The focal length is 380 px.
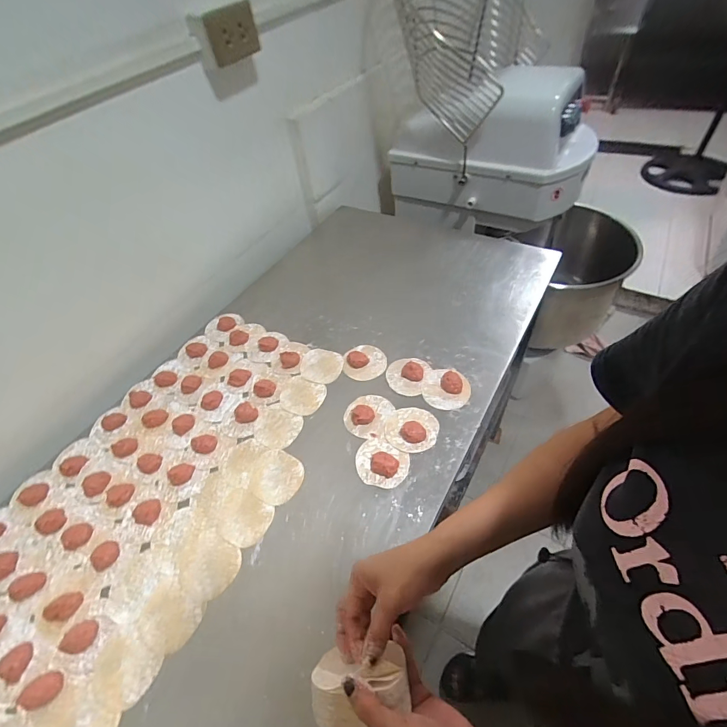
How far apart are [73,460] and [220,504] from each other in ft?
0.898

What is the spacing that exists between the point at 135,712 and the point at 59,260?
83.6cm

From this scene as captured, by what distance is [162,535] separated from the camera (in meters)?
0.540

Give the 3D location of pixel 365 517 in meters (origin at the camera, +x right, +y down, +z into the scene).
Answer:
(0.003, 0.216, 0.529)

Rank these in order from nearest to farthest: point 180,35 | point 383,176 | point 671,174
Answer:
1. point 180,35
2. point 383,176
3. point 671,174

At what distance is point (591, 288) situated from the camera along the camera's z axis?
3.535ft

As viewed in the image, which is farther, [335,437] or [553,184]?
[553,184]

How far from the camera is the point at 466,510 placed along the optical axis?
0.372m

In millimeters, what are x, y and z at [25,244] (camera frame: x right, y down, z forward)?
(-696, -245, 778)

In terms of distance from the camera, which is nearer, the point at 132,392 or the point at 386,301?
the point at 132,392

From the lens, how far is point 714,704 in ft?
0.489

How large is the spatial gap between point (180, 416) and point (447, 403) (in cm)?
46.1

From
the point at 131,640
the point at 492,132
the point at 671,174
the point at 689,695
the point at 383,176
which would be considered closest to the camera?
the point at 689,695

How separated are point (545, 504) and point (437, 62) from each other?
998 millimetres

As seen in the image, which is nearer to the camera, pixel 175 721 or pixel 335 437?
pixel 175 721

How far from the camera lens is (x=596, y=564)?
208 millimetres

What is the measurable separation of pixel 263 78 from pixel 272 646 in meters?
0.974

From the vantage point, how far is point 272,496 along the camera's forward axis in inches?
22.03

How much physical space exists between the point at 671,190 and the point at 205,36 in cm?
241.6

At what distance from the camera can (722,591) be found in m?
0.159

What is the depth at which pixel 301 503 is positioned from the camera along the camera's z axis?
551 millimetres

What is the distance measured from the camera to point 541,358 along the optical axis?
1.330m

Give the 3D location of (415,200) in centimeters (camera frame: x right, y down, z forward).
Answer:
(15.6, -49.3, 114.2)
